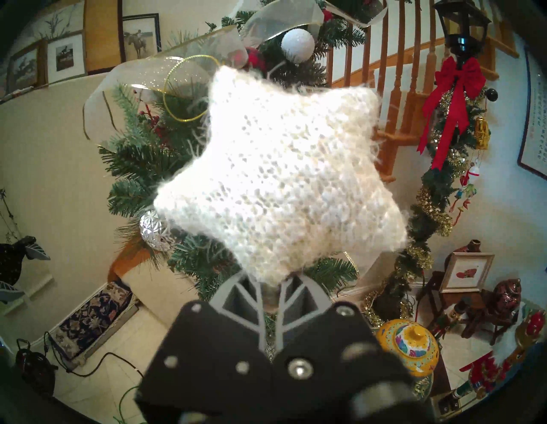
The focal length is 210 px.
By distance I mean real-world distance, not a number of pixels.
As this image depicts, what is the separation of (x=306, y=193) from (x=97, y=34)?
1777 mm

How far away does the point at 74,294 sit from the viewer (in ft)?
3.858

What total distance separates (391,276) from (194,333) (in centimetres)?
135.2

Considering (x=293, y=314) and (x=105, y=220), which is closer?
(x=293, y=314)

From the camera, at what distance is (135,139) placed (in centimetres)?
22.4

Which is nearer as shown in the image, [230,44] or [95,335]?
[230,44]

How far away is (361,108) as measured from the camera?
0.282 feet

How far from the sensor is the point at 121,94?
186mm

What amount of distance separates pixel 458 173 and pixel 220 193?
1.042 m

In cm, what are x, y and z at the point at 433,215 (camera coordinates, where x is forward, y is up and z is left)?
(83.4, -2.3, -71.6)

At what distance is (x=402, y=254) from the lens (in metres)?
1.056

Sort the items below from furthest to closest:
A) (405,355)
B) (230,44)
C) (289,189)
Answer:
(405,355), (230,44), (289,189)

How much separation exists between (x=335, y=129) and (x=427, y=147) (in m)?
0.994

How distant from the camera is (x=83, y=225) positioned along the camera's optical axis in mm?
1173

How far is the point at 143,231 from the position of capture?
0.919 feet

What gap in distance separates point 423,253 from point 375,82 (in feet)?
2.740

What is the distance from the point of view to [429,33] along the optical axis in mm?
705

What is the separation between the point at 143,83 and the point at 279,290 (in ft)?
0.900

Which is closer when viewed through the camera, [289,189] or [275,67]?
[289,189]

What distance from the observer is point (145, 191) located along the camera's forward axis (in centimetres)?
23.2

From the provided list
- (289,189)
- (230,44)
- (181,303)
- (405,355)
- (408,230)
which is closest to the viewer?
(289,189)

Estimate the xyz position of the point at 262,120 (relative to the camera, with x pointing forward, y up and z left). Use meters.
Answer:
(0.079, 0.035, 0.003)

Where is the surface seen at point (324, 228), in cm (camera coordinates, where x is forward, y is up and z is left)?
(8.6, -0.8, -2.3)
